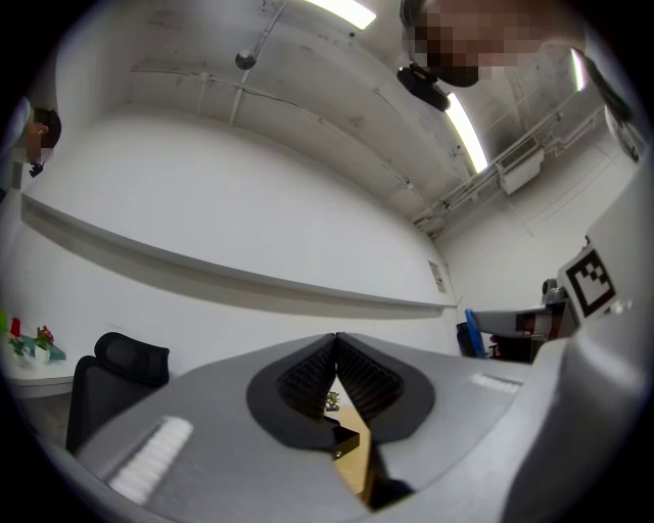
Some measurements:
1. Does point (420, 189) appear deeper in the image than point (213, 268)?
yes
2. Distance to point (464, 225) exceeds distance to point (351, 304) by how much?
about 1.36 m
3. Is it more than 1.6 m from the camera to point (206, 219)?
no
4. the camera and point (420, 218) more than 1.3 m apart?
yes
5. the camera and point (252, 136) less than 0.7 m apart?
no
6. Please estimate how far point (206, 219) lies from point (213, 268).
about 0.28 m
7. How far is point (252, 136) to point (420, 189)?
about 2.56 m
